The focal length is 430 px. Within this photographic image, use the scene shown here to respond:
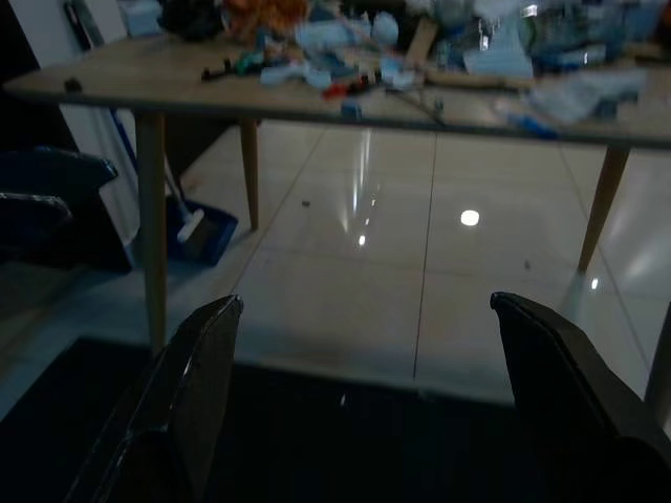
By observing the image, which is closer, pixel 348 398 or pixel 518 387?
pixel 518 387

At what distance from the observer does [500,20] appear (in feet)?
2.108

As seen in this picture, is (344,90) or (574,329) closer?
(574,329)

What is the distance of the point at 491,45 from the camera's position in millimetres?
597

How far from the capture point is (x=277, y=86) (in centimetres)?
59.1

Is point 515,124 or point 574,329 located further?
point 515,124

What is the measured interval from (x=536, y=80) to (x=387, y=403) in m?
0.693

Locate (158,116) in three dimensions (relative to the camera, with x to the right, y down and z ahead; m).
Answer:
(-0.298, -0.215, 0.722)

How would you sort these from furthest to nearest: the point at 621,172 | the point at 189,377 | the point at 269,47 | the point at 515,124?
the point at 621,172 → the point at 269,47 → the point at 515,124 → the point at 189,377

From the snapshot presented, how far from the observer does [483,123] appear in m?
0.484

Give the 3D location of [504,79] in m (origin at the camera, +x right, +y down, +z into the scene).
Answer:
(0.222, -0.216, 0.559)

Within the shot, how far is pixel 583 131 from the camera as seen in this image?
463 millimetres

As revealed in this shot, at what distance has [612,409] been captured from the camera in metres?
0.068

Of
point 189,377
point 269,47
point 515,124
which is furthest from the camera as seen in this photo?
point 269,47

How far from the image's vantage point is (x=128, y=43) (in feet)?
2.635

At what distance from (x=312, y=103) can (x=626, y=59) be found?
0.464m

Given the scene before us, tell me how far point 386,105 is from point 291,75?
0.538 ft

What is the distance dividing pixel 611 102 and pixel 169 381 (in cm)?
56.4

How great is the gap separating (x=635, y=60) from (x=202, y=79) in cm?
63.0

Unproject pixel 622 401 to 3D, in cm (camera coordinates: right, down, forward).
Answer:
(4.7, 2.6, 6.9)

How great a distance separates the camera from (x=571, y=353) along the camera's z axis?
0.257 ft

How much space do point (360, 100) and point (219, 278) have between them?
0.876m

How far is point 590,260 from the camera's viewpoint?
1203mm
